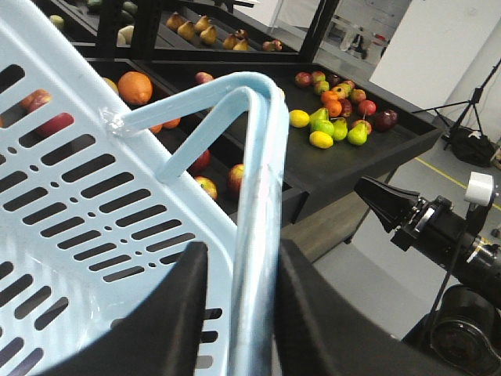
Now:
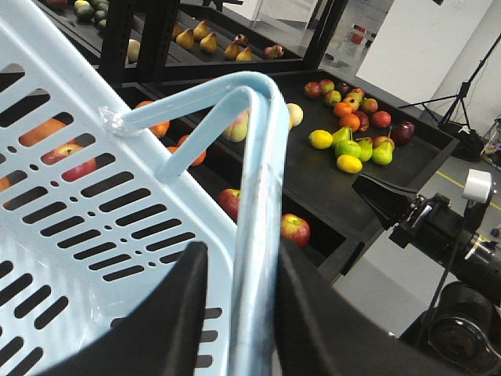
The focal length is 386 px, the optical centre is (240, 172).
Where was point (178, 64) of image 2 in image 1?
[171, 48]
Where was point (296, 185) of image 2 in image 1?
hidden
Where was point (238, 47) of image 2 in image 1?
[235, 39]
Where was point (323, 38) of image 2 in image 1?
[317, 33]
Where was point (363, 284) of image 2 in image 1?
[349, 268]
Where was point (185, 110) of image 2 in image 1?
moved
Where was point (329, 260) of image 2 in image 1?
hidden
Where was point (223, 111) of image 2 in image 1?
moved
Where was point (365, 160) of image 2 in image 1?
[339, 139]
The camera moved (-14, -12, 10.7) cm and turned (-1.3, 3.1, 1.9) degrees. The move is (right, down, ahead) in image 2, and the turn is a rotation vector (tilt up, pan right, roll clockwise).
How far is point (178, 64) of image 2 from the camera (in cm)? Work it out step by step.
Match in image 1: (171, 48)
Lens distortion: small
Corrected for the turn = (171, 48) rotated by (1.3, -3.1, -1.9) degrees = (144, 40)
Parallax in x = 144 - 178 = -34 px
Pixels from centre = 144 - 240 = -96 px
Depth = (focal length * move right - pixels from centre * move ahead) / parallax = (386 * (-14) - (-96) * 10.7) / (-34) = (-5404 - (-1027.2)) / (-34) = -4376.8 / (-34) = 128.7 cm
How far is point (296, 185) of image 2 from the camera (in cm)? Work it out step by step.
Match in image 1: hidden, so can't triangulate
Estimated depth ≈ 104.0 cm
